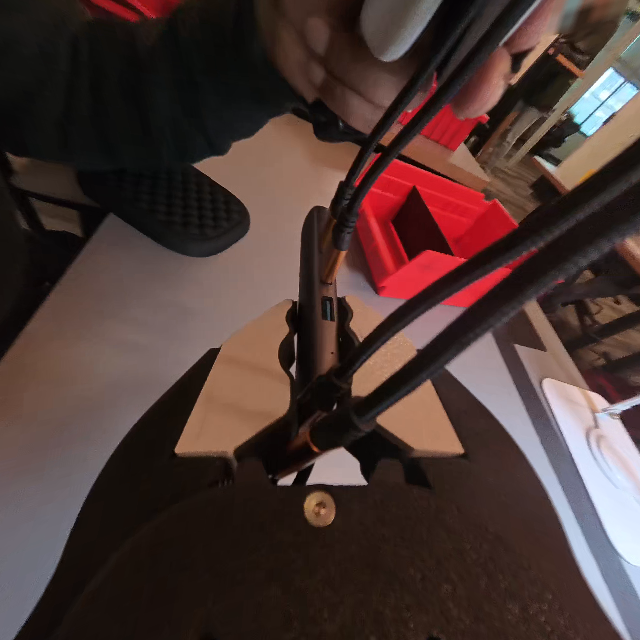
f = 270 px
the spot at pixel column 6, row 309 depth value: 20.6 centimeters
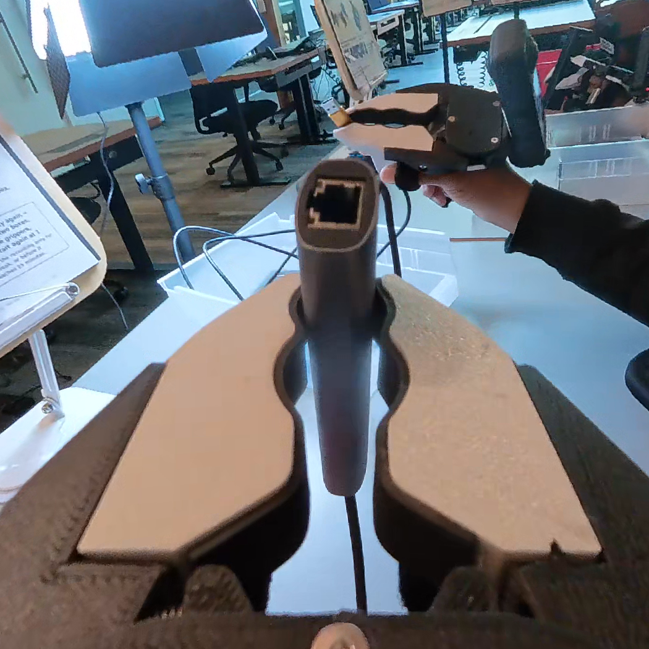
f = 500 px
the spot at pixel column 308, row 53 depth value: 353.0 centimeters
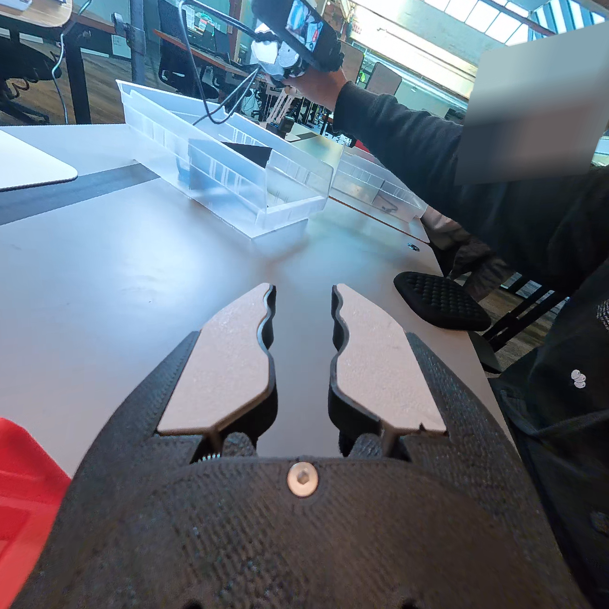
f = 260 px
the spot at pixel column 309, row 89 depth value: 41.3 centimeters
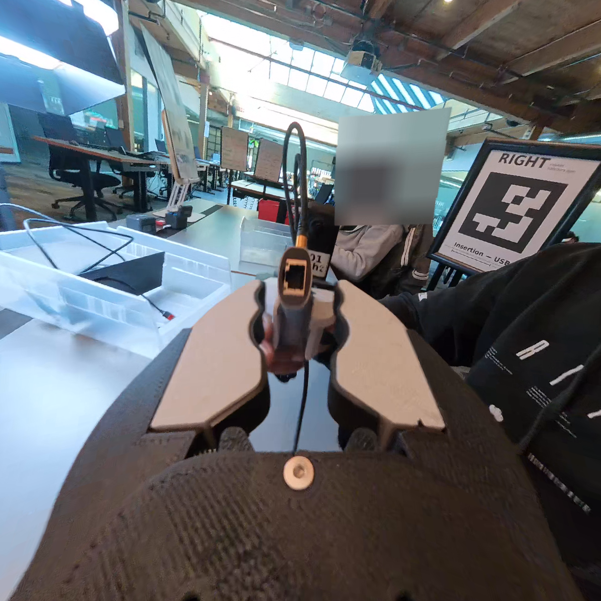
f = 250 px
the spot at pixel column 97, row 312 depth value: 33.4 centimeters
